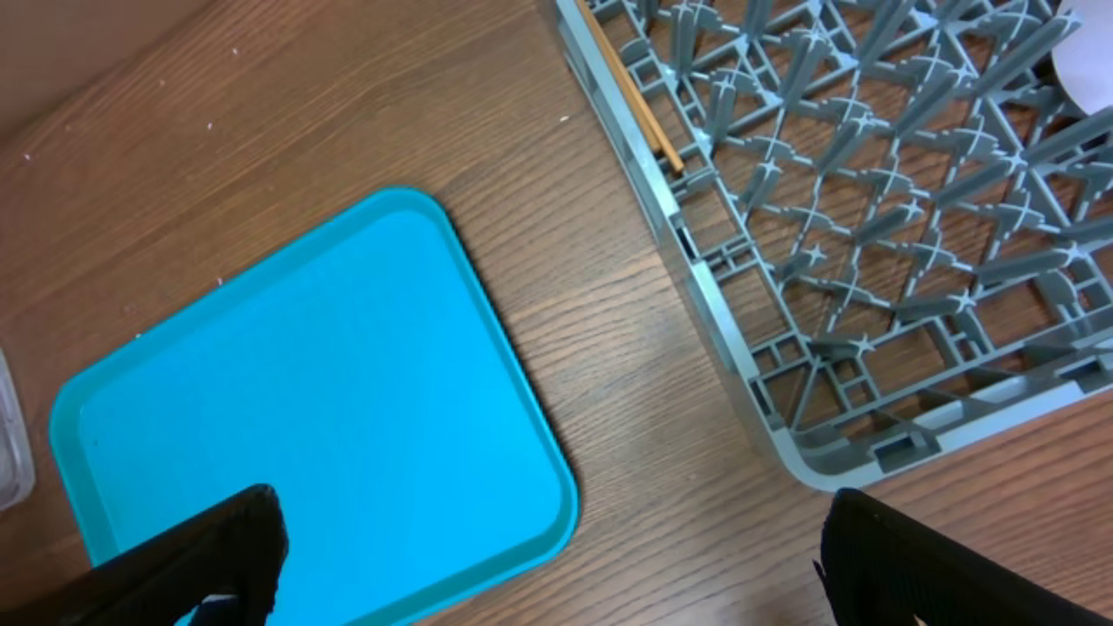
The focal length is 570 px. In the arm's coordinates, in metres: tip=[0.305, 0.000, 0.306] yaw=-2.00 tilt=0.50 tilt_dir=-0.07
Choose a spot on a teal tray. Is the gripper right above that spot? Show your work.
Teal tray: at (331, 385)
Where the gripper would land: (636, 377)
Error right in the image ≈ -0.243 m
Error up in the image ≈ -0.012 m
Image right, in the arm's axes = (cos(yaw), sin(yaw)) = (cos(-2.00), sin(-2.00)) = (-0.416, -0.909)
Image up, in the arm's axes = (-sin(yaw), cos(yaw)) = (0.909, -0.416)
Move = error right × image right + error up × image up = -0.243 × (-0.416, -0.909) + (-0.012) × (0.909, -0.416) = (0.090, 0.226) m
New position = tip + move = (0.305, 0.000) + (0.090, 0.226) = (0.395, 0.226) m
Length of the move = √(0.090² + 0.226²) = 0.243 m
Lined up (within 0.02 m)? 0.243 ≥ 0.02, so no
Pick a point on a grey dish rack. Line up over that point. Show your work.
Grey dish rack: at (922, 275)
Where the gripper would land: (636, 377)
Error right in the image ≈ 0.182 m
Error up in the image ≈ 0.069 m
Image right, in the arm's axes = (cos(yaw), sin(yaw)) = (cos(-2.00), sin(-2.00)) = (-0.416, -0.909)
Image up, in the arm's axes = (-sin(yaw), cos(yaw)) = (0.909, -0.416)
Move = error right × image right + error up × image up = 0.182 × (-0.416, -0.909) + 0.069 × (0.909, -0.416) = (-0.013, -0.194) m
New position = tip + move = (0.305, 0.000) + (-0.013, -0.194) = (0.292, -0.194) m
Length of the move = √((-0.013)² + (-0.194)²) = 0.194 m
Already lined up (within 0.02 m)? 0.194 ≥ 0.02, so no
